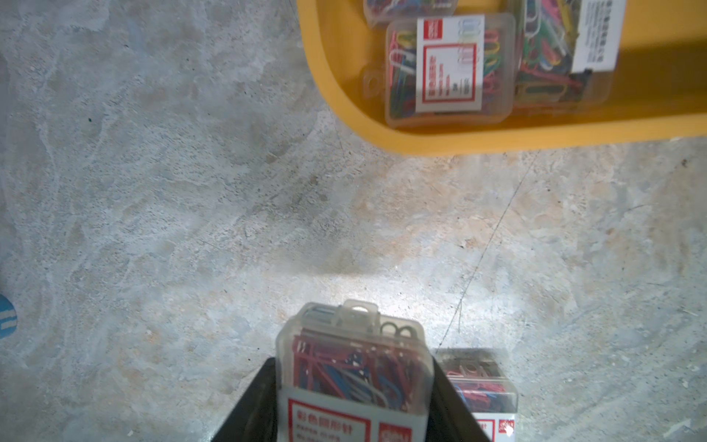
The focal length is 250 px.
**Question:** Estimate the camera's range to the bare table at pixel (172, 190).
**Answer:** 7.4 inches

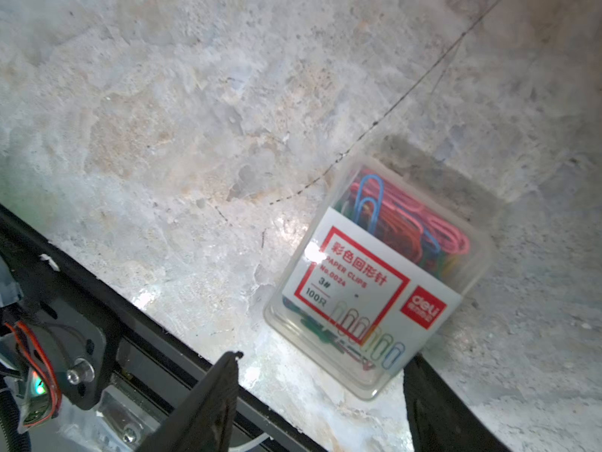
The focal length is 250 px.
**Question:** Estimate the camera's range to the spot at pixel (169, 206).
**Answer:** 5.3 inches

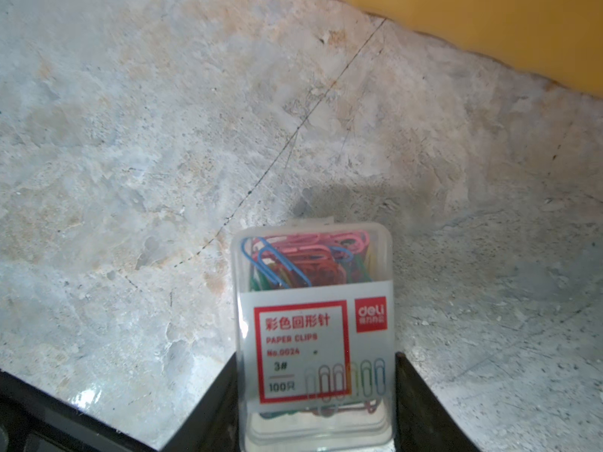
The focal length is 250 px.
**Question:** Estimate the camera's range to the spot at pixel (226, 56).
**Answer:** 4.9 inches

